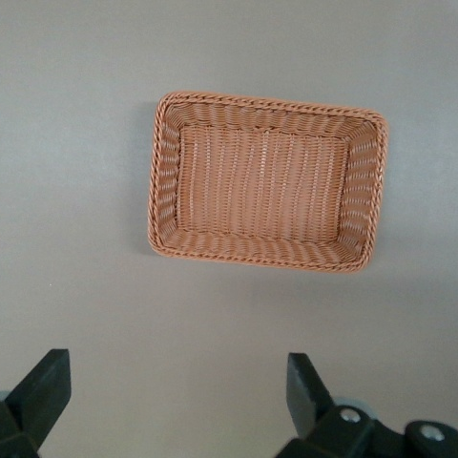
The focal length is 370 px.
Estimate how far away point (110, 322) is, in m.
0.644
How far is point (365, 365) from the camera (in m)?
0.651
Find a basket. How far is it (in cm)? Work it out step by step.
Pixel: (266, 181)
Edge pixels: (151, 170), (380, 193)
Size in pixels = √((380 − 151)² + (193 − 170)²) = 230 px
Actual size ≈ 34.3 cm
Distance = focal length × actual size ÷ size in pixels = 370 × 34.3 ÷ 230 = 55.2 cm
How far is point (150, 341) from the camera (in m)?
0.648
